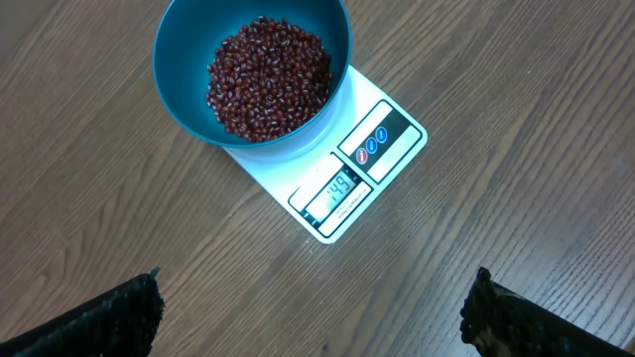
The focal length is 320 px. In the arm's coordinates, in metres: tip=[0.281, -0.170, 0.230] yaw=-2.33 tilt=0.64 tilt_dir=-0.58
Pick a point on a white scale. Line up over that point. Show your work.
White scale: at (324, 172)
Spot straight below the gripper: (349, 252)
Offset right in the picture ~ -0.022 m
Offset up in the picture ~ 0.080 m
Picture right, in the arm's axes = (cos(yaw), sin(yaw)) = (cos(-2.33), sin(-2.33)) = (-0.688, -0.725)
Picture up, in the arm's axes = (-sin(yaw), cos(yaw)) = (0.725, -0.688)
Move = offset right * picture right + offset up * picture up = -0.022 * (-0.688, -0.725) + 0.080 * (0.725, -0.688) = (0.073, -0.039) m
Target = tip + move = (0.281, -0.170) + (0.073, -0.039) = (0.354, -0.209) m
Distance to move = sqrt(0.073**2 + (-0.039)**2) = 0.083 m
Lined up before moving (within 0.02 m)? 0.083 >= 0.02, so no
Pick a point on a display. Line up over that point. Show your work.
Display: at (340, 186)
Spot straight below the gripper: (349, 252)
Offset right in the picture ~ -0.007 m
Offset up in the picture ~ 0.065 m
Picture right, in the arm's axes = (cos(yaw), sin(yaw)) = (cos(-2.33), sin(-2.33)) = (-0.688, -0.725)
Picture up, in the arm's axes = (-sin(yaw), cos(yaw)) = (0.725, -0.688)
Move = offset right * picture right + offset up * picture up = -0.007 * (-0.688, -0.725) + 0.065 * (0.725, -0.688) = (0.052, -0.040) m
Target = tip + move = (0.281, -0.170) + (0.052, -0.040) = (0.333, -0.210) m
Distance to move = sqrt(0.052**2 + (-0.040)**2) = 0.066 m
Lined up before moving (within 0.02 m)? 0.066 >= 0.02, so no
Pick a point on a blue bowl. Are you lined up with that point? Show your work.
Blue bowl: at (199, 21)
Spot straight below the gripper: (349, 252)
Offset right in the picture ~ -0.134 m
Offset up in the picture ~ 0.215 m
Picture right, in the arm's axes = (cos(yaw), sin(yaw)) = (cos(-2.33), sin(-2.33)) = (-0.688, -0.725)
Picture up, in the arm's axes = (-sin(yaw), cos(yaw)) = (0.725, -0.688)
Move = offset right * picture right + offset up * picture up = -0.134 * (-0.688, -0.725) + 0.215 * (0.725, -0.688) = (0.248, -0.051) m
Target = tip + move = (0.281, -0.170) + (0.248, -0.051) = (0.529, -0.221) m
Distance to move = sqrt(0.248**2 + (-0.051)**2) = 0.253 m
Lined up (within 0.02 m)? 0.253 >= 0.02, so no
